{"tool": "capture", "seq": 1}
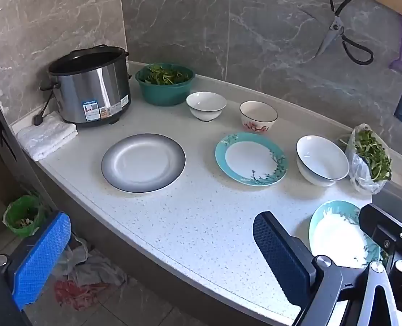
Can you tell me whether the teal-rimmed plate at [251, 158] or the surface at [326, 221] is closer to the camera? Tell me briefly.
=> It's the surface at [326, 221].
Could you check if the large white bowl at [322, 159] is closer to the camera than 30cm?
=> no
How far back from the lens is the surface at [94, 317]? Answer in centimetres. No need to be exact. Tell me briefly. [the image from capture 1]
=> Maybe 85cm.
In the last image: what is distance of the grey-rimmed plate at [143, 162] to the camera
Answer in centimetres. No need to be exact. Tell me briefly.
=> It's roughly 53cm from the lens.
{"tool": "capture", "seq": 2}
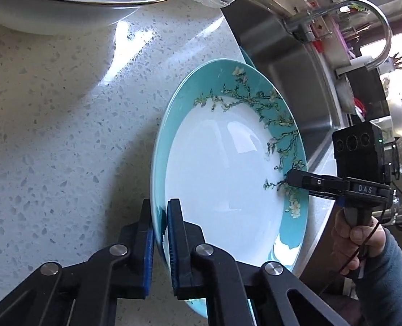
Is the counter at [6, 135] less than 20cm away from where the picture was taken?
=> yes
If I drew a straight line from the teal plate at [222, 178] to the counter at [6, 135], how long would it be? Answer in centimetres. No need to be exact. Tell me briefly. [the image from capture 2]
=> The distance is about 15cm.
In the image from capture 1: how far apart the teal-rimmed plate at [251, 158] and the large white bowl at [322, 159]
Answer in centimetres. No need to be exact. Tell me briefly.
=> roughly 21cm
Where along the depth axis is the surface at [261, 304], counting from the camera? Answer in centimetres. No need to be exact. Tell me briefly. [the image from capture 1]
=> The camera is 31cm from the surface at [261, 304].
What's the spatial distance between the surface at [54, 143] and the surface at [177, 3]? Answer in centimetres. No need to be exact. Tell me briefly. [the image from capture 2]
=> It comes to 22cm.
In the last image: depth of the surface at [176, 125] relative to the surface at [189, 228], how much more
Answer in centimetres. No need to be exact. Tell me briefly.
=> I'd say 5cm.
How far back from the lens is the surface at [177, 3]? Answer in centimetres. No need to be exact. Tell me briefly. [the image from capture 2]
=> Close to 22cm.
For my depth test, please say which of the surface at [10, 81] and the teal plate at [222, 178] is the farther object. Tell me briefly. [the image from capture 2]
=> Farther: the teal plate at [222, 178]
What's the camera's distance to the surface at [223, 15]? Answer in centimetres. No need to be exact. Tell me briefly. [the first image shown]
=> The surface at [223, 15] sits about 59cm away.
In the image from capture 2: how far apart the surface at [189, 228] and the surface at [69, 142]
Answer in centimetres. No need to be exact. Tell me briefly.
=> Somewhere around 9cm.
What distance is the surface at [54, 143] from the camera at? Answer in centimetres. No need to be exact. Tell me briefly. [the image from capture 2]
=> Maybe 11cm.
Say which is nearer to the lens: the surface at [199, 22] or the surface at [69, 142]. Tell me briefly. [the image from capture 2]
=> It's the surface at [69, 142].
